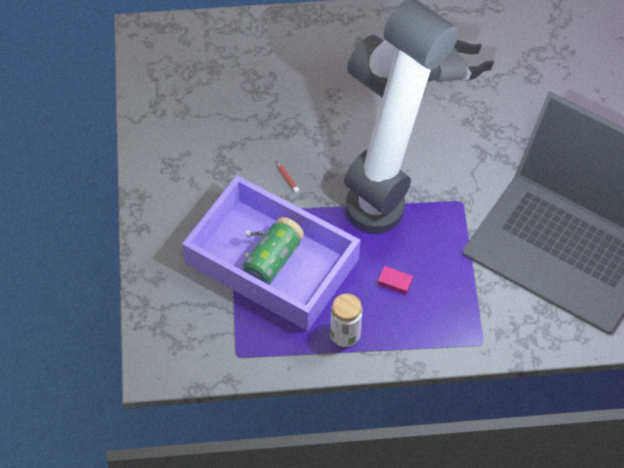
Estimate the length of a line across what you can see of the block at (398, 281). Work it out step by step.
Real span: about 6.2 cm
Opposite edges: (380, 275), (409, 285)
Apparent span = sqrt((409 - 380)^2 + (285 - 275)^2) = 31 px
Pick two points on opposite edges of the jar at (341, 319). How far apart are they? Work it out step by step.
Real span: about 5.8 cm
Opposite edges: (330, 319), (360, 321)
Apparent span = sqrt((360 - 330)^2 + (321 - 319)^2) = 30 px
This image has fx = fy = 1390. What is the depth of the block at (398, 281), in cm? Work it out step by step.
Distance from the camera = focal length * real span / apparent span = 1390 * 6.2 / 31 = 278.0 cm
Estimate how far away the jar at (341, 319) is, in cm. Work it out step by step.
Distance from the camera = focal length * real span / apparent span = 1390 * 5.8 / 30 = 268.7 cm
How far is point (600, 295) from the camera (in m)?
2.838
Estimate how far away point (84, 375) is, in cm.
358.7
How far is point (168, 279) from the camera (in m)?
2.865
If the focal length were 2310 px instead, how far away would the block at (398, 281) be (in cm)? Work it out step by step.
Distance from the camera = focal length * real span / apparent span = 2310 * 6.2 / 31 = 462.0 cm
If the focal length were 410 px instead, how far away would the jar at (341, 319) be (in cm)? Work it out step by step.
Distance from the camera = focal length * real span / apparent span = 410 * 5.8 / 30 = 79.3 cm
